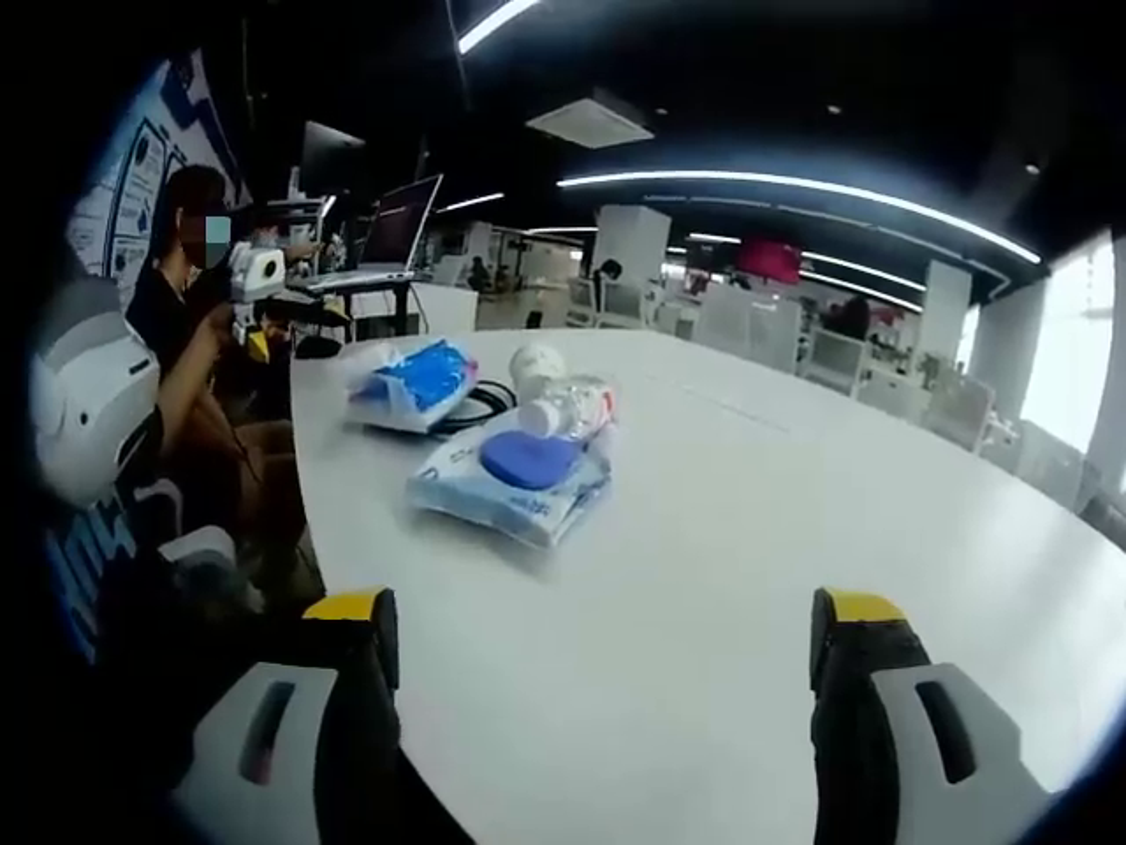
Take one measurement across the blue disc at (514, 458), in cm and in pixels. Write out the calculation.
Physical size ≈ 7.6 cm
Edge pixels: (478, 451), (572, 469)
Apparent size = √((572 - 478)² + (469 - 451)²) = 96 px
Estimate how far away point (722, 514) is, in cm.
30.2
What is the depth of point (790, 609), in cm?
20.2
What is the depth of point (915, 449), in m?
0.592
